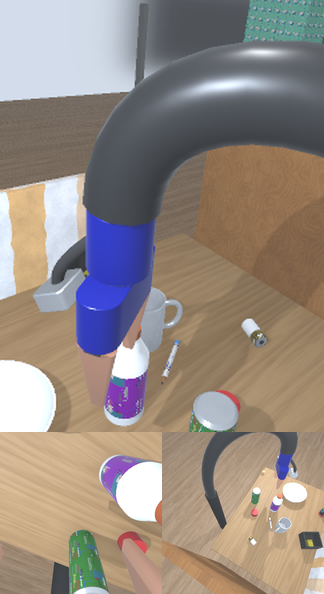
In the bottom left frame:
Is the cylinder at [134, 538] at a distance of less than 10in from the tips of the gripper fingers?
yes
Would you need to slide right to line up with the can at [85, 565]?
yes
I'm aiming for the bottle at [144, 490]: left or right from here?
right
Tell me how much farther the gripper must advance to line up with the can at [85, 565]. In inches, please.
roughly 2.8in
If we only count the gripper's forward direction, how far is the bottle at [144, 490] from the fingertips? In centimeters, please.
roughly 4.1cm
